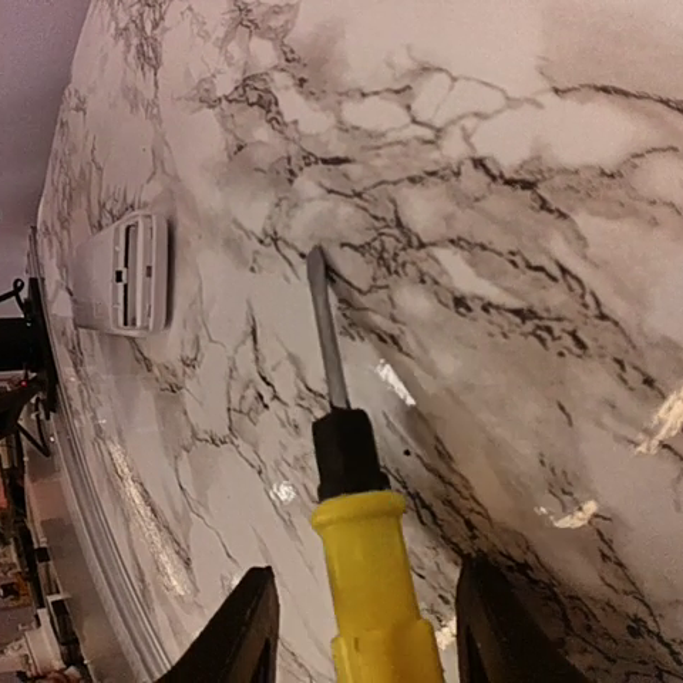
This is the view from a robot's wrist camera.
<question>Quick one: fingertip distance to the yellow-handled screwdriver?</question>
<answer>roughly 2.3 cm</answer>
